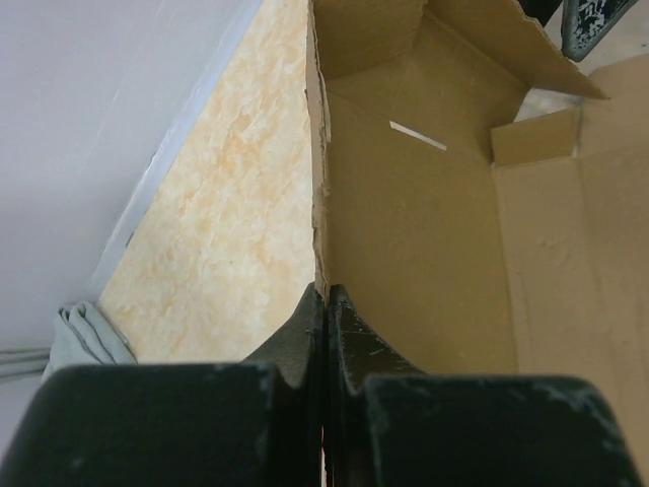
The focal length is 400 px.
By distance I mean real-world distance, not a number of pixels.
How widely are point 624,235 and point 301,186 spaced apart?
286 millimetres

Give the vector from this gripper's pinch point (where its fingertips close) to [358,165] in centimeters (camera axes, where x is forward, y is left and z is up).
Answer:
(6.2, -1.4, 6.1)

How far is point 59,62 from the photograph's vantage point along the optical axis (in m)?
0.427

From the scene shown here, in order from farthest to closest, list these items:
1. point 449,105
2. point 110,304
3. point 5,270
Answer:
1. point 110,304
2. point 5,270
3. point 449,105

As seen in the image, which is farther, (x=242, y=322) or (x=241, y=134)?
(x=241, y=134)

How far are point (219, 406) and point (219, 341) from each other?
46.5cm

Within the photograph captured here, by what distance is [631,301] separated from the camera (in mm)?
252

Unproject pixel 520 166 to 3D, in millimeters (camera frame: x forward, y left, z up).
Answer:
(295, -143, 58)

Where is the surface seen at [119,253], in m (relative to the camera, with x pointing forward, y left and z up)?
(0.606, 0.324, -0.014)

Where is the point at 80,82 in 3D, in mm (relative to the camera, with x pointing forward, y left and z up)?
(452, 288, 186)

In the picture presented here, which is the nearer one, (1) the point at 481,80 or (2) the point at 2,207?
(1) the point at 481,80

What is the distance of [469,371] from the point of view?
9.53 inches

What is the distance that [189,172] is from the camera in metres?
0.532

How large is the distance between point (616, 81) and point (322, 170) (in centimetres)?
24.5

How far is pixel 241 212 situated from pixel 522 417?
1.504 feet

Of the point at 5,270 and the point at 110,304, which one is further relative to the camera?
the point at 110,304

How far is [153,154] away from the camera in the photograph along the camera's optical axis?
22.40 inches

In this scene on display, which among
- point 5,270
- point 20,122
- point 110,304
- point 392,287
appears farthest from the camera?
point 110,304

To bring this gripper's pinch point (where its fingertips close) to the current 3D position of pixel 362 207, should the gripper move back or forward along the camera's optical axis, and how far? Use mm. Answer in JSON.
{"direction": "forward", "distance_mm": 59}

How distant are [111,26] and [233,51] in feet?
0.463

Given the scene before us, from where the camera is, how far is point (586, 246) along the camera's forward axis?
0.268m

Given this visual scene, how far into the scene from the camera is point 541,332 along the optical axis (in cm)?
27.6

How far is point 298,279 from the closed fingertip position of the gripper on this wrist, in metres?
0.270

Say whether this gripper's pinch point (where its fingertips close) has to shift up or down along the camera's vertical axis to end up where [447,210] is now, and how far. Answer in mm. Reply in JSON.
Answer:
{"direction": "up", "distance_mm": 41}

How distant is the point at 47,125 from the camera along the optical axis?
1.501 ft

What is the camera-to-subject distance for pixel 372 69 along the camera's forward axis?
0.723 feet
